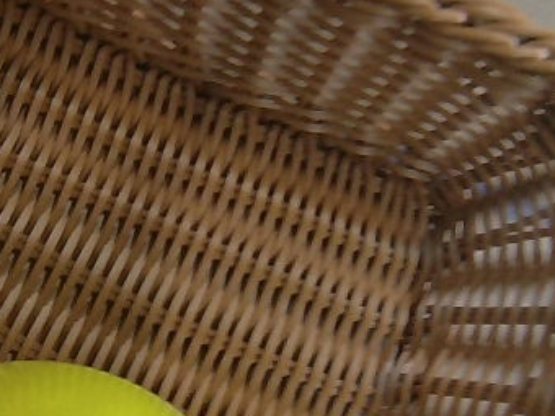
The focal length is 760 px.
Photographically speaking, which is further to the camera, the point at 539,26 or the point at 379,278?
the point at 379,278

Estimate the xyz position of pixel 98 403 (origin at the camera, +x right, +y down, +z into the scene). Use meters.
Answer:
(-0.037, 0.040, 0.152)

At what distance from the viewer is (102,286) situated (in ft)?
0.740

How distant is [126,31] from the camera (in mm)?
234

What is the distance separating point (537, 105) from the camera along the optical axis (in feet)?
0.716

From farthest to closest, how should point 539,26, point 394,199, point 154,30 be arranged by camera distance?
point 394,199 → point 154,30 → point 539,26

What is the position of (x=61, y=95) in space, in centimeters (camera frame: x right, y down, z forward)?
(-6.7, -3.5, 23.3)

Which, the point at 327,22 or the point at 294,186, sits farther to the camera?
the point at 294,186

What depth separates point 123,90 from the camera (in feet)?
0.782

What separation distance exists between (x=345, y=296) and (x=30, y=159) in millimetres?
107

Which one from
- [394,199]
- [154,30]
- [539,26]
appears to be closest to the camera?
[539,26]

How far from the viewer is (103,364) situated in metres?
0.220

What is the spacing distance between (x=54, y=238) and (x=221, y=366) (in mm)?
64

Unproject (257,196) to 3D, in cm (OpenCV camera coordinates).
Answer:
(-0.7, -0.4, 24.3)

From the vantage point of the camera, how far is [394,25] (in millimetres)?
210

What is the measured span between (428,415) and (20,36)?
0.553ft

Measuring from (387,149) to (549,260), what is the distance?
0.058m

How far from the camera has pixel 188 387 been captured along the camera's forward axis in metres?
0.225

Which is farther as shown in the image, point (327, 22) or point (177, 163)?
point (177, 163)

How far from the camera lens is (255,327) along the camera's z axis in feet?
0.770

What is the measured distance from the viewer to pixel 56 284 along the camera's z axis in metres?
0.223

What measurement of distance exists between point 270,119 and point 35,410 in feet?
0.451

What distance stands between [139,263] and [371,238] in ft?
0.244
